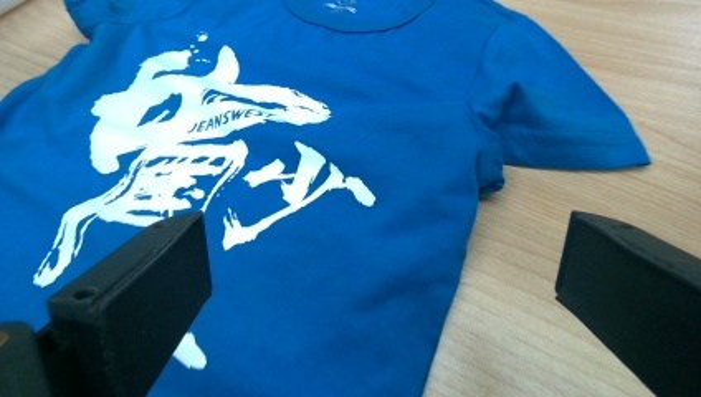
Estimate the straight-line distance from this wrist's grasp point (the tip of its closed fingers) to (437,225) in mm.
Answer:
52

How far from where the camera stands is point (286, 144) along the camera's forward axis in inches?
7.59

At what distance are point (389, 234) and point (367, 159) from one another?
0.041m

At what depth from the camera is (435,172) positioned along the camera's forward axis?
16.2 centimetres

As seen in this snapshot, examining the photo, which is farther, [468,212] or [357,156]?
[357,156]

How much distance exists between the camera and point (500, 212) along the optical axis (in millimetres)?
165

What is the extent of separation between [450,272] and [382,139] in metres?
0.073

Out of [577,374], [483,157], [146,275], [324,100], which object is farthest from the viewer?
[324,100]

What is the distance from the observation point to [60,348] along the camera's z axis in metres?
0.054

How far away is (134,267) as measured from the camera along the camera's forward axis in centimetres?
6.4

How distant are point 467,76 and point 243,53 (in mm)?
152

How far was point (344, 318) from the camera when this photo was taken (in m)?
0.141

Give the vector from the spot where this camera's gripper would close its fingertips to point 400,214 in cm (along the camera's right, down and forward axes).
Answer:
(1.4, 0.1, 4.8)

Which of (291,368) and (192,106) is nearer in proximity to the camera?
(291,368)

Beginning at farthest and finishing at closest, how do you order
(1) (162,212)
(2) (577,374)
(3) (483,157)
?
(1) (162,212) > (3) (483,157) > (2) (577,374)

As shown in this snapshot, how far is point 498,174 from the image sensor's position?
161mm

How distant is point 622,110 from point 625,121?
0.62 inches

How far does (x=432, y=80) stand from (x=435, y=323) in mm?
143

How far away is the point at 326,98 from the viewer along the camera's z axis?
0.711 feet

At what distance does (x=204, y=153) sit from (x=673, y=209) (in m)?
0.230

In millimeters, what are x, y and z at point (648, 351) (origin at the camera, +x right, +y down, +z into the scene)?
(56, 29, 66)

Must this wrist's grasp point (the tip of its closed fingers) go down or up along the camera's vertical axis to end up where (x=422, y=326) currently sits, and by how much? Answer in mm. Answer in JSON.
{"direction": "down", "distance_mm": 43}

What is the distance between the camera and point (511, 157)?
178mm

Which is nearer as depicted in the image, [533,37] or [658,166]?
[658,166]

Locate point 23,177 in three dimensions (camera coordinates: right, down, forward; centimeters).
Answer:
(-18.5, -1.2, 20.3)

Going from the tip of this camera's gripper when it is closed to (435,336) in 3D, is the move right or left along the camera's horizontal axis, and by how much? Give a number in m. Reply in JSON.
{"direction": "right", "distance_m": 0.024}

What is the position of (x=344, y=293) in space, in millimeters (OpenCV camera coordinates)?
(-2, 39, 146)
